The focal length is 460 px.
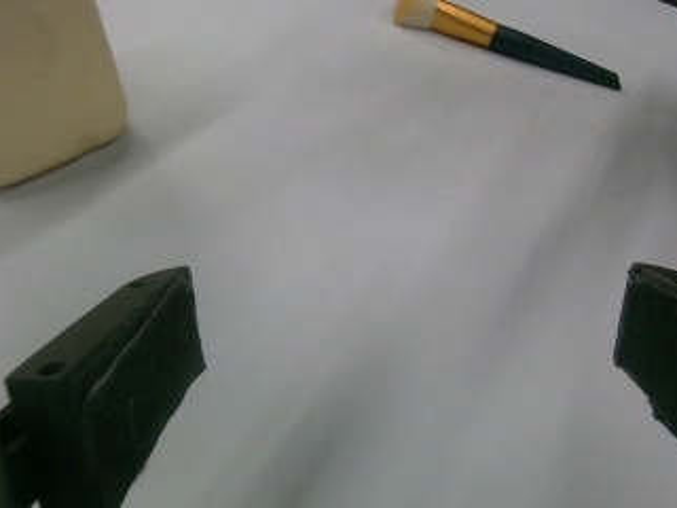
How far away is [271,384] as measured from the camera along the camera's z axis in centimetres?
16.9

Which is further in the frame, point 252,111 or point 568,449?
point 252,111

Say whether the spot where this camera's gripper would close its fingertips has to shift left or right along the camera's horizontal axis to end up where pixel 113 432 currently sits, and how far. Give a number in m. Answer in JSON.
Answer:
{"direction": "left", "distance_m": 0.047}

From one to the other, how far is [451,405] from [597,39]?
0.347 metres

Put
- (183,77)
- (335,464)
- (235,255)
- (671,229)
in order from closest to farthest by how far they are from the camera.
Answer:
(335,464) < (235,255) < (671,229) < (183,77)

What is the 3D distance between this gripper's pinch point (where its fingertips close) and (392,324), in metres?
0.078

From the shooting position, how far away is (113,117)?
0.740 ft

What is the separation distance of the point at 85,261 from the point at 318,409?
0.375 feet

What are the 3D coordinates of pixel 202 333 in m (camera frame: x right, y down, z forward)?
(-0.052, 0.030, 0.179)

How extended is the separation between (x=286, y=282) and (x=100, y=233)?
0.084 meters

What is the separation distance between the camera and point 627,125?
0.959 feet

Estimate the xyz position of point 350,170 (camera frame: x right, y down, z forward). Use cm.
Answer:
(0.6, -4.4, 24.2)

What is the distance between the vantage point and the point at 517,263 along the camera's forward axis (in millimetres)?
214

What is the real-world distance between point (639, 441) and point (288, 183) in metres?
0.187

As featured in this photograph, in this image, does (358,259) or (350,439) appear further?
(358,259)

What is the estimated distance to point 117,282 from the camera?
189 millimetres

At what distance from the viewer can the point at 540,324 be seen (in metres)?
0.194

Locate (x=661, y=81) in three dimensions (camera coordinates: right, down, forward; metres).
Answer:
(0.243, -0.130, 0.331)

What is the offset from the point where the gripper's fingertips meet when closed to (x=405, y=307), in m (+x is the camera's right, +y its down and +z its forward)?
(0.013, 0.015, 0.080)

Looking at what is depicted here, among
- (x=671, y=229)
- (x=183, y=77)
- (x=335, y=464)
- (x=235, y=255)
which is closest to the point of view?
(x=335, y=464)

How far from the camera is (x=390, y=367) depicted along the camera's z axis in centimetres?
17.6

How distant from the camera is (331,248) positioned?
0.209 meters

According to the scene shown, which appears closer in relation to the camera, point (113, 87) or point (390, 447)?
point (390, 447)

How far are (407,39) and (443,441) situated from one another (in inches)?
11.11

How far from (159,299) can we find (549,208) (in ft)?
0.706

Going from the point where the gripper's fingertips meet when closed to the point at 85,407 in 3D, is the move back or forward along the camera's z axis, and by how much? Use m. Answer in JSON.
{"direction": "back", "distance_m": 0.051}

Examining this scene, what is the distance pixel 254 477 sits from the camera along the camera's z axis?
150 mm
